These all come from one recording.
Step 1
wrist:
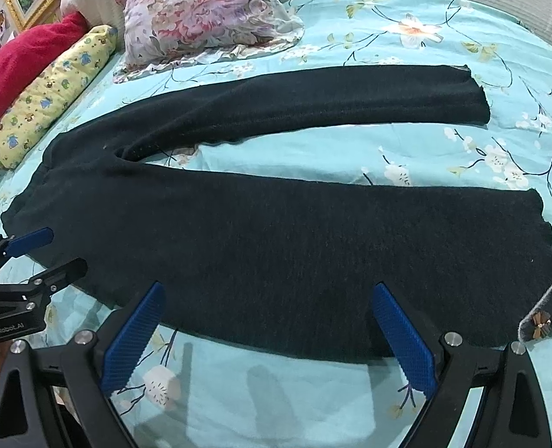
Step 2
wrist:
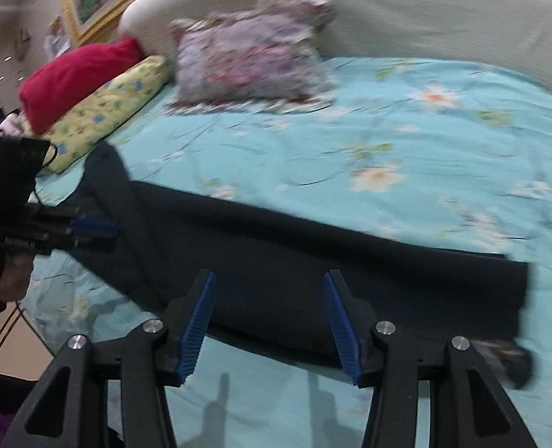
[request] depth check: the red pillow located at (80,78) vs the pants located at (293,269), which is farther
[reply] the red pillow
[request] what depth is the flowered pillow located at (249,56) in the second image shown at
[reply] approx. 0.473 m
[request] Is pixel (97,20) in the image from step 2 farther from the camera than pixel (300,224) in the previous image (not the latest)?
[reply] yep
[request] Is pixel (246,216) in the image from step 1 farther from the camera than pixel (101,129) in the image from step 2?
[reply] nope
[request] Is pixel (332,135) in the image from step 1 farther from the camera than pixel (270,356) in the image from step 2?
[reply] yep
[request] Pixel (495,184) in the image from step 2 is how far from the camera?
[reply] approx. 0.224 m
